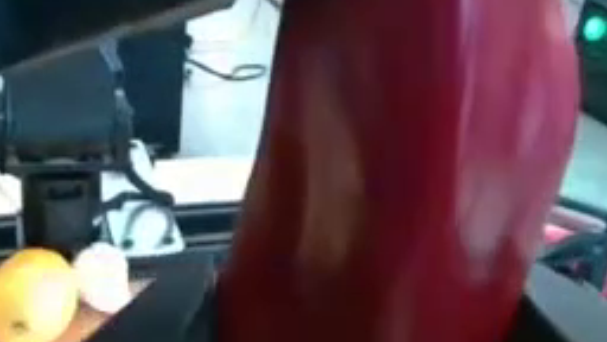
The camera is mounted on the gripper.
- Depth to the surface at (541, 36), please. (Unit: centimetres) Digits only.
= 7.5
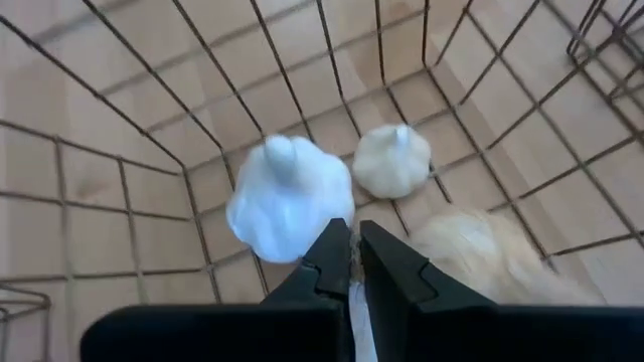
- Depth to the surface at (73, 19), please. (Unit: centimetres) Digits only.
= 25.4
